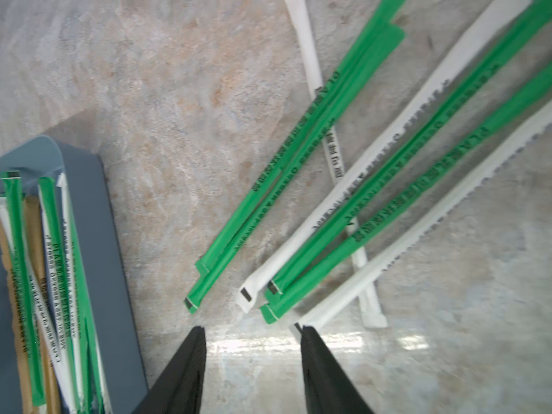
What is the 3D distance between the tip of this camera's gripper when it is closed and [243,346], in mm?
110

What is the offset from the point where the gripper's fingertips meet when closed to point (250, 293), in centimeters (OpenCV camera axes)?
(-1.2, 0.8, 7.3)

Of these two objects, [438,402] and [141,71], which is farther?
[141,71]

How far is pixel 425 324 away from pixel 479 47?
0.16 m

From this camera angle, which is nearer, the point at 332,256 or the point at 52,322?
the point at 332,256

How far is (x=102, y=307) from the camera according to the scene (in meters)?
0.18

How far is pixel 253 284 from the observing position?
0.17 meters

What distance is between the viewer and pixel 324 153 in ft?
0.56

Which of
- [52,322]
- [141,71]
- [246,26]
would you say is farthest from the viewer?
[52,322]

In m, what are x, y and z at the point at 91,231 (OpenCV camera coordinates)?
(-0.157, 0.020, 0.185)

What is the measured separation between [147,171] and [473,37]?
247mm

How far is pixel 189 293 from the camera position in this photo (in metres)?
0.20

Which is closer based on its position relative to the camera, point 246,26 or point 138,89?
point 246,26

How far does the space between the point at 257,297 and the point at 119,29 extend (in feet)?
0.86

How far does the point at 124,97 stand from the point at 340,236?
0.733ft

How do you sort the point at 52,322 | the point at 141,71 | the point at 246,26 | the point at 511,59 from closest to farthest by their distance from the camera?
the point at 511,59 → the point at 246,26 → the point at 141,71 → the point at 52,322

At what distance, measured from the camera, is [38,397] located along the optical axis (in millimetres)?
227

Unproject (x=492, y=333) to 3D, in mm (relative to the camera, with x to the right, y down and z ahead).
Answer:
(128, 70, 149)

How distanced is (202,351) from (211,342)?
124 millimetres

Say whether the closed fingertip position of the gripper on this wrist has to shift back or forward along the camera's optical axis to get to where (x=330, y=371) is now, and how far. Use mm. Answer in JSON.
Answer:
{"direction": "back", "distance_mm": 27}

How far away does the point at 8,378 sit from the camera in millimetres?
228

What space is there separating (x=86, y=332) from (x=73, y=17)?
295 mm

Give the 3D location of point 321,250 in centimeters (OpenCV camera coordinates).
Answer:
(2.9, 2.8, 16.0)

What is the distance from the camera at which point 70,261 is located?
0.21 meters

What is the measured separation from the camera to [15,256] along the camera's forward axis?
0.747 feet

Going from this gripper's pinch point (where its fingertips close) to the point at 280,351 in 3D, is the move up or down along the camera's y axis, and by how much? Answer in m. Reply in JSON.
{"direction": "down", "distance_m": 0.054}

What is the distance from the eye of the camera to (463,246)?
0.15 metres
